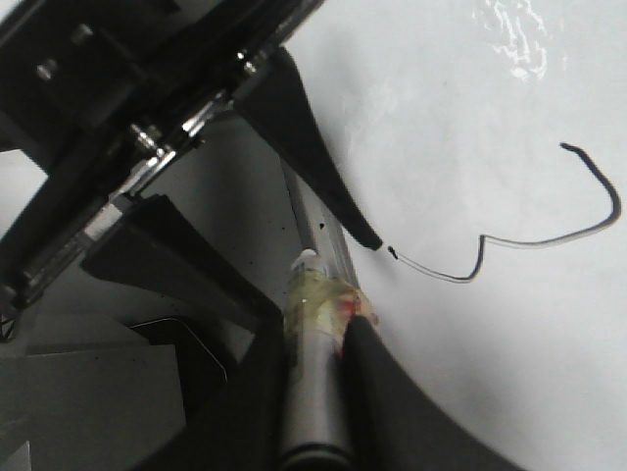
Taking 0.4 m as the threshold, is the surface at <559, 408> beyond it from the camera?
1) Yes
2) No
2
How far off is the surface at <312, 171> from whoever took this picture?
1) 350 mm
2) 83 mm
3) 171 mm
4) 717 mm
3
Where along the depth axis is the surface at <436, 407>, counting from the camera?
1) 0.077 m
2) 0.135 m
1
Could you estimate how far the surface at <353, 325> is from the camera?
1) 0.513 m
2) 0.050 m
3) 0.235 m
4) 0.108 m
4
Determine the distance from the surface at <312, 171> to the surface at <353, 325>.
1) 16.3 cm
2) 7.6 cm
2
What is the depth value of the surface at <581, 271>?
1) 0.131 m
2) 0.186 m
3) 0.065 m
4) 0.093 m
2
